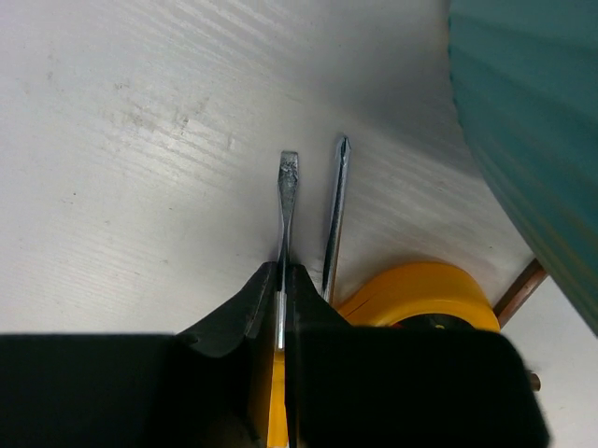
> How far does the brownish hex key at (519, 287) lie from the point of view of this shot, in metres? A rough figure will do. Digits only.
0.14
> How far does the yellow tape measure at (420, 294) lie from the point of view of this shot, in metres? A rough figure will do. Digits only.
0.13
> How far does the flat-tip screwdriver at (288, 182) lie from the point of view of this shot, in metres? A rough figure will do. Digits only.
0.13
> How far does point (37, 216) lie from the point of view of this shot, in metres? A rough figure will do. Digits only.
0.14
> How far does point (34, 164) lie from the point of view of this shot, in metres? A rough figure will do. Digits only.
0.13
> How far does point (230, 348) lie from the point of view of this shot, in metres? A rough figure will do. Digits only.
0.07
